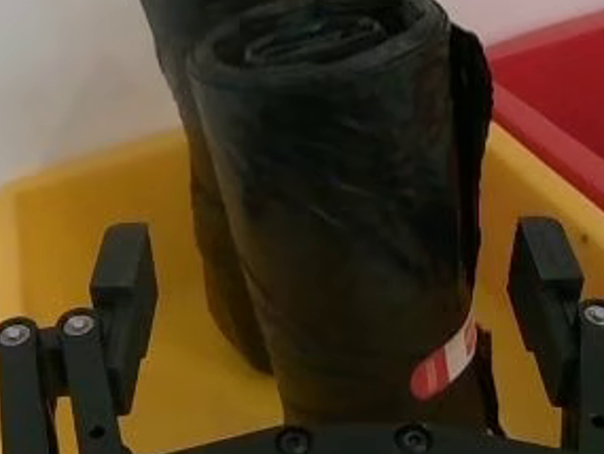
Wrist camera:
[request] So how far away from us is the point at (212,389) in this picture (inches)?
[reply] 12.6
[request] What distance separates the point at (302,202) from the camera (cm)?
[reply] 14.9
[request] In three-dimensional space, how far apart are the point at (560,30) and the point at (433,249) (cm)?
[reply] 23.2
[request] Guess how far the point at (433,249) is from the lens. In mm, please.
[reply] 160
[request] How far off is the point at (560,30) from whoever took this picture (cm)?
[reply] 35.6
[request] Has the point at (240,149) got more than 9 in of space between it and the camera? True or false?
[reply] False.
